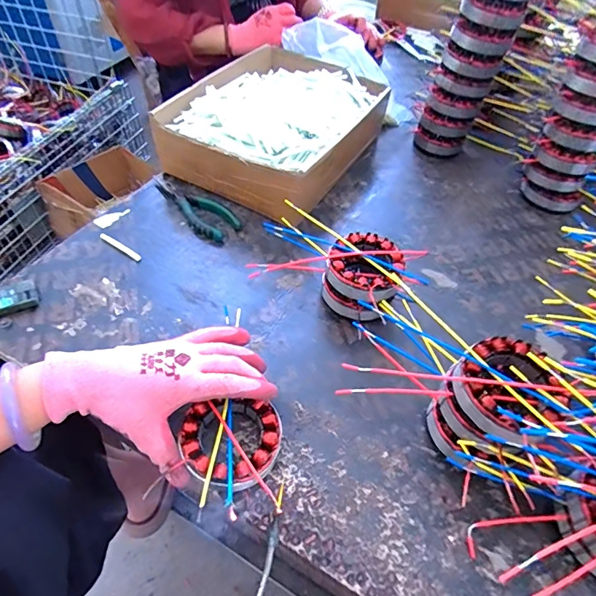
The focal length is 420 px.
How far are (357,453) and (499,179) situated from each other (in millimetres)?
530

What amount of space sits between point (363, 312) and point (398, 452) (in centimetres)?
15.1

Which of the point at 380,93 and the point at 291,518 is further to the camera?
the point at 380,93

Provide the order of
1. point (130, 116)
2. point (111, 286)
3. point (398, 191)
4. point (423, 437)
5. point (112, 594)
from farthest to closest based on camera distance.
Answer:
point (130, 116), point (112, 594), point (398, 191), point (111, 286), point (423, 437)

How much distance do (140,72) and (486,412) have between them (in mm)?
1078

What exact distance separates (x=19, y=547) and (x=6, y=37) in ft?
4.68

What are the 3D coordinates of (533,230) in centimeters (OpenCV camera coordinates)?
(34.6, -9.9, 62.3)

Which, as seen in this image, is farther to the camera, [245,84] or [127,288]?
[245,84]

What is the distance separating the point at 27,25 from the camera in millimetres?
1197

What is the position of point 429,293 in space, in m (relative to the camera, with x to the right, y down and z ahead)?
(0.161, -0.005, 0.520)

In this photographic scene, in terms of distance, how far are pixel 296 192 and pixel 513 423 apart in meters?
0.35

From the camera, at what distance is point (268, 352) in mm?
455

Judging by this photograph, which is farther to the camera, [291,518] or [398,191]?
[398,191]

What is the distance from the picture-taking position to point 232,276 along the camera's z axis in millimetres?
520

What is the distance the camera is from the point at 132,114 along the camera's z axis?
50.19 inches

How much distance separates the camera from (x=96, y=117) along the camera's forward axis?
117.3 cm

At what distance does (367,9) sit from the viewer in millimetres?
1264

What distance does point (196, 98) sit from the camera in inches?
24.12

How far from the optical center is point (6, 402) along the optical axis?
12.29 inches

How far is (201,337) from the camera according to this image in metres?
0.40

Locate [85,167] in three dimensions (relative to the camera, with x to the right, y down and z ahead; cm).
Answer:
(-54.6, -33.6, 109.0)

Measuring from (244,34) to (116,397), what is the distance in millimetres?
831

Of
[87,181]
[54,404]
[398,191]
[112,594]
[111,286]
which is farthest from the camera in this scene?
[87,181]
